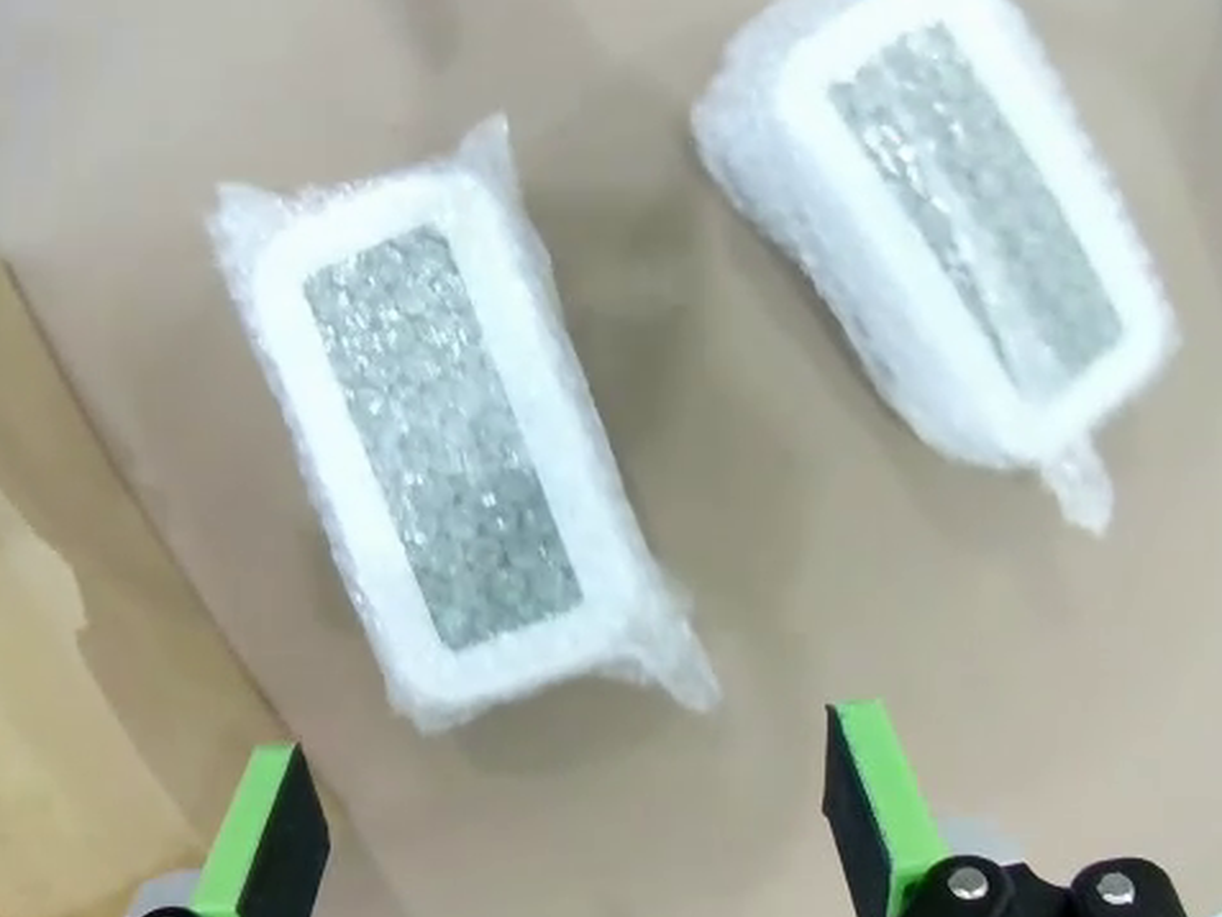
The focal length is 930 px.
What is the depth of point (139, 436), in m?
0.301
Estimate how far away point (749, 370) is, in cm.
29.4
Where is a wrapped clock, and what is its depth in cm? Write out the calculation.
Pixel: (449, 470)
Edges: (358, 184), (548, 682)
Size in the image = sqrt((548 - 358)^2 + (682 - 184)^2) = 533 px
Real size ≈ 14.4 cm
Depth = focal length * real size / size in the image = 930 * 14.4 / 533 = 25.1 cm
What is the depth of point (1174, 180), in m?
0.280
